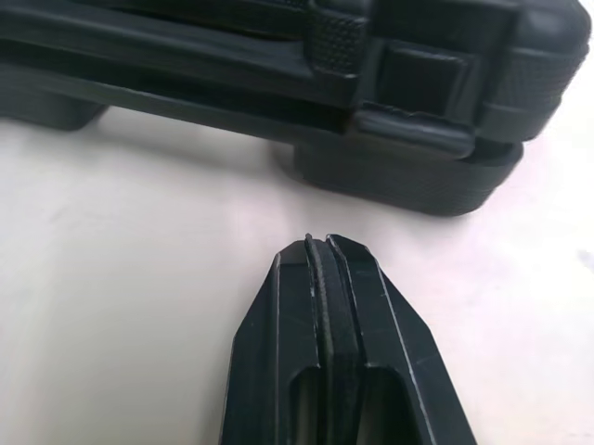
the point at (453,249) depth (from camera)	115 mm
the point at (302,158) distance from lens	114 mm
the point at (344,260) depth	74 mm
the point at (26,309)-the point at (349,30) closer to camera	The point at (349,30)
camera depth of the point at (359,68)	75 mm
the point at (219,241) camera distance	112 mm
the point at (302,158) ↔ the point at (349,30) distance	49 mm
